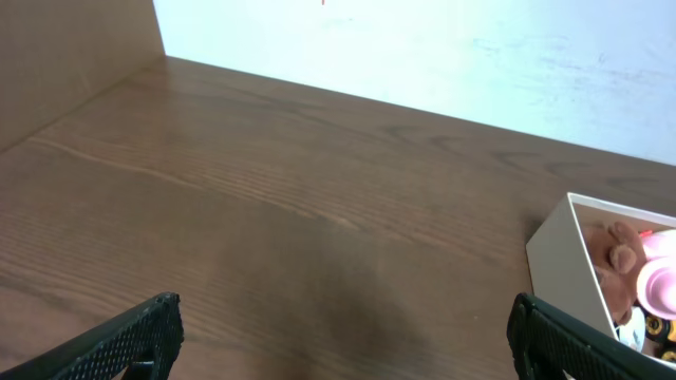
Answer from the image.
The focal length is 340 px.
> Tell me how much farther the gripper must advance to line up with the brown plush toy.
208 mm
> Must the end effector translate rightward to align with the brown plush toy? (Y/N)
Y
